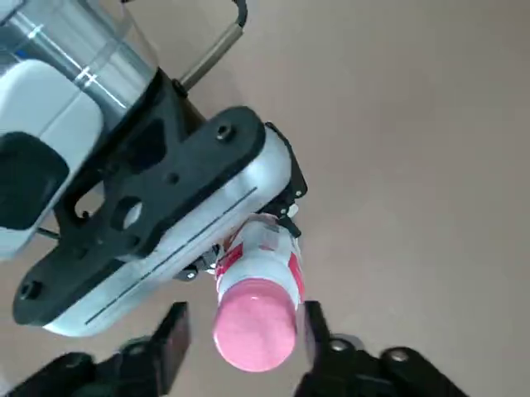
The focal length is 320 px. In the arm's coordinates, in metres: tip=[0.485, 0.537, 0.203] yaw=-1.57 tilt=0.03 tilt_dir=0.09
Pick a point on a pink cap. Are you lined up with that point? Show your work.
Pink cap: pixel (254, 330)
Going straight down, the gripper lands at: (248, 312)
Offset right in the picture ≈ 0.003 m
Offset up in the picture ≈ -0.003 m
Picture right, in the arm's axes = (cos(yaw), sin(yaw)) = (cos(-1.57), sin(-1.57)) = (0.001, -1.000)
Picture up, in the arm's axes = (-sin(yaw), cos(yaw)) = (1.000, 0.001)
Move = offset right × picture right + offset up × picture up = 0.003 × (0.001, -1.000) + (-0.003) × (1.000, 0.001) = (-0.003, -0.003) m
Target = tip + move = (0.485, 0.537) + (-0.003, -0.003) = (0.482, 0.534) m
Distance to move = √((-0.003)² + (-0.003)²) = 0.004 m
Lined up (within 0.02 m)? 0.004 < 0.02, so yes
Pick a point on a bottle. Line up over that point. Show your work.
Bottle: pixel (258, 275)
Going straight down, the gripper lands at: (248, 312)
Offset right in the picture ≈ 0.005 m
Offset up in the picture ≈ 0.015 m
Picture right, in the arm's axes = (cos(yaw), sin(yaw)) = (cos(-1.57), sin(-1.57)) = (0.001, -1.000)
Picture up, in the arm's axes = (-sin(yaw), cos(yaw)) = (1.000, 0.001)
Move = offset right × picture right + offset up × picture up = 0.005 × (0.001, -1.000) + 0.015 × (1.000, 0.001) = (0.015, -0.005) m
Target = tip + move = (0.485, 0.537) + (0.015, -0.005) = (0.500, 0.532) m
Distance to move = √(0.015² + (-0.005)²) = 0.016 m
Lined up to begin with (within 0.02 m)? 0.016 < 0.02, so yes
